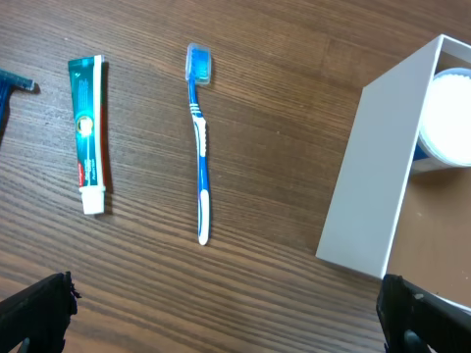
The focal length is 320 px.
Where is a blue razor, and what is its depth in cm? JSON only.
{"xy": [9, 81], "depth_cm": 28.0}
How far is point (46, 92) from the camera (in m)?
0.290
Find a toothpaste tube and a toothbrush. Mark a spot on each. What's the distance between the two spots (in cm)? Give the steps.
Toothpaste tube: pixel (85, 68), depth ≈ 28.8 cm
Toothbrush: pixel (199, 53), depth ≈ 30.1 cm
Gap across the image ≈ 10.4 cm
Depth gap = 30.1 - 28.8 = 1.3 cm
Distance = √(gap across the image² + depth gap²) = √(10.4² + 1.3²) = 10.5 cm
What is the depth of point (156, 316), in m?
0.280
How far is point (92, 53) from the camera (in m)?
0.299
